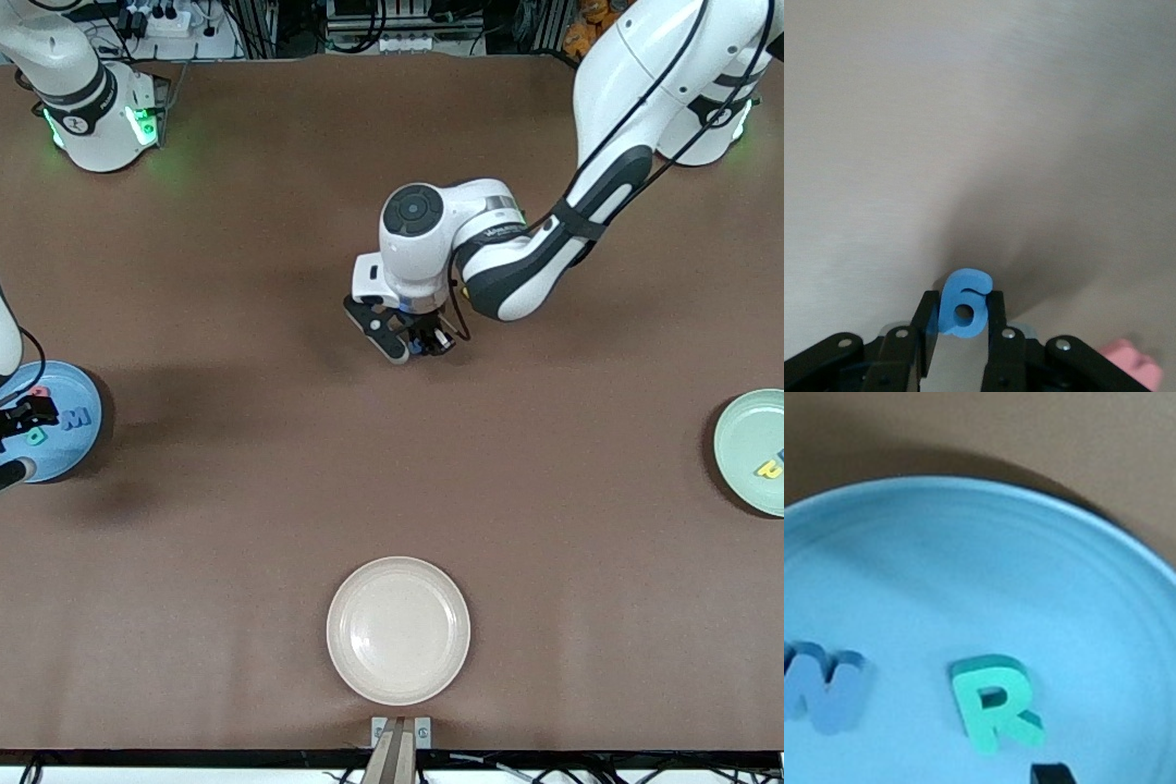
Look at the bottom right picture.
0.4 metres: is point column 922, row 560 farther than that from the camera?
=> nope
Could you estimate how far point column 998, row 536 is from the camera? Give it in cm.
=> Point column 998, row 536 sits about 24 centimetres away.
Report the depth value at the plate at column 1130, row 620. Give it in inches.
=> I'd say 10 inches.
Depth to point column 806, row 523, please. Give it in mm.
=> Its depth is about 226 millimetres.
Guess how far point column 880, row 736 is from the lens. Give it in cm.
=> Estimated at 28 centimetres.
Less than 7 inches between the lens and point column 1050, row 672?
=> nope
